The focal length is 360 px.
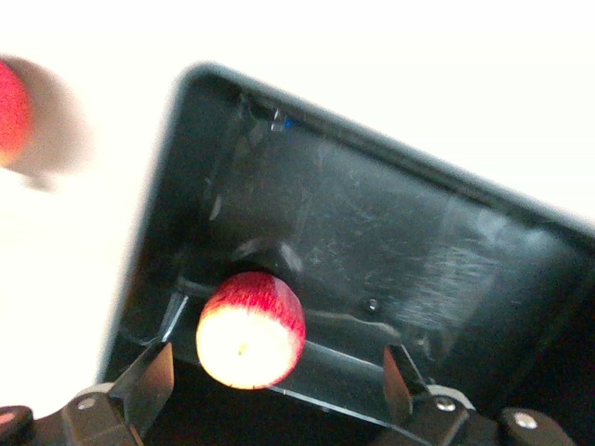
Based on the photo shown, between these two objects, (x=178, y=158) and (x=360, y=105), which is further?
(x=360, y=105)

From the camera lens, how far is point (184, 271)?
28.4 centimetres

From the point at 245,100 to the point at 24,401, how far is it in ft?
1.112

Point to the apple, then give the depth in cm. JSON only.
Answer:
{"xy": [252, 328], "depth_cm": 22.4}

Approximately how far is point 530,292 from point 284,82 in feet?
0.822

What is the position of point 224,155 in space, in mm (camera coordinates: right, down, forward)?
(-54, -51, 255)

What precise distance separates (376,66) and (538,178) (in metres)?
0.143

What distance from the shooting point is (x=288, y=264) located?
11.05 inches

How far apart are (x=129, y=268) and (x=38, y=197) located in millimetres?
148

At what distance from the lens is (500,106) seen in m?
0.243

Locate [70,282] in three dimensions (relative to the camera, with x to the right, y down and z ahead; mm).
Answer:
(-187, 45, 290)

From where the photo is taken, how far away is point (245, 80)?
0.151 metres

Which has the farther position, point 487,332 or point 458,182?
point 487,332

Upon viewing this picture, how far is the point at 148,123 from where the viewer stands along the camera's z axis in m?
0.248

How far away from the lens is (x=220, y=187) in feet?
0.860

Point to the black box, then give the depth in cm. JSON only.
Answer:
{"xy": [372, 232], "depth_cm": 27.1}

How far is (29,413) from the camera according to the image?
0.099m

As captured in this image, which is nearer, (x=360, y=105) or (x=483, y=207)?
(x=360, y=105)

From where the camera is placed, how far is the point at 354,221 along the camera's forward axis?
0.269m
